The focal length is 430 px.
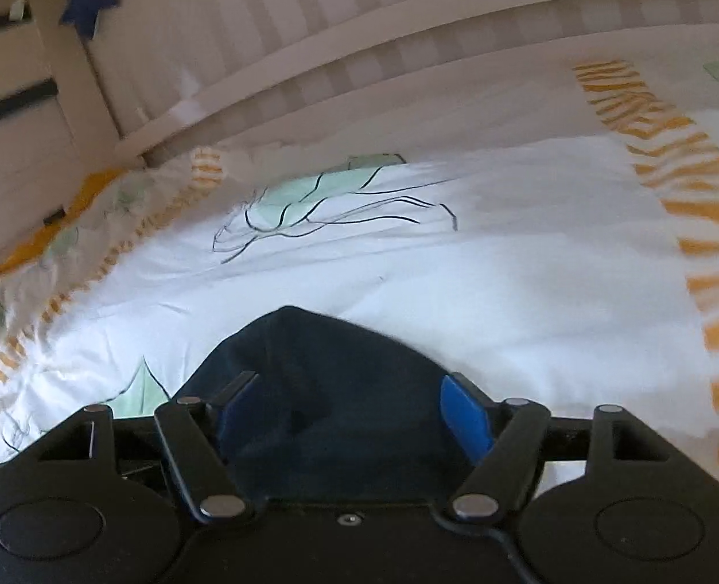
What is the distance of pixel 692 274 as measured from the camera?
0.540 feet

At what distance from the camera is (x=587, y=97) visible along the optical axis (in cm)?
44.5

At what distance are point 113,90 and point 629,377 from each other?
1392 millimetres

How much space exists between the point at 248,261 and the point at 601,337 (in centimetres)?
31.0

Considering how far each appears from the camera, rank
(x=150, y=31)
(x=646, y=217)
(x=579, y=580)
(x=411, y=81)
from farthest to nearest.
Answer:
(x=150, y=31) > (x=411, y=81) > (x=646, y=217) > (x=579, y=580)

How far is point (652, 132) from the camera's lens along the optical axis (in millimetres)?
323

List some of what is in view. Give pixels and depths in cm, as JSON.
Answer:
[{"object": "blue star", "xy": [88, 0], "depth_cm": 82.9}]

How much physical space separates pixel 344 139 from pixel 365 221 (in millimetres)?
359

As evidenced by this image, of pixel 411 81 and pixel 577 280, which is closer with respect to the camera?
pixel 577 280

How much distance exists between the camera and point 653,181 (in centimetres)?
25.4

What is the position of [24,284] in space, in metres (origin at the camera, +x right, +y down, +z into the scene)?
(-0.647, -0.012, 0.640)

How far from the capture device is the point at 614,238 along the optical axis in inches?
8.23

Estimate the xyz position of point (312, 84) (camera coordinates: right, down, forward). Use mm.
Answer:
(-99, -444, 836)

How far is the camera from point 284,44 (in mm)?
804

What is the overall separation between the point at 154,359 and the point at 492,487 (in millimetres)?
321

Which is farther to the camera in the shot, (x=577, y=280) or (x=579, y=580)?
(x=577, y=280)

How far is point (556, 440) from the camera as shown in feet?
0.28

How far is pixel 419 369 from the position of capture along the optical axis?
0.595 ft
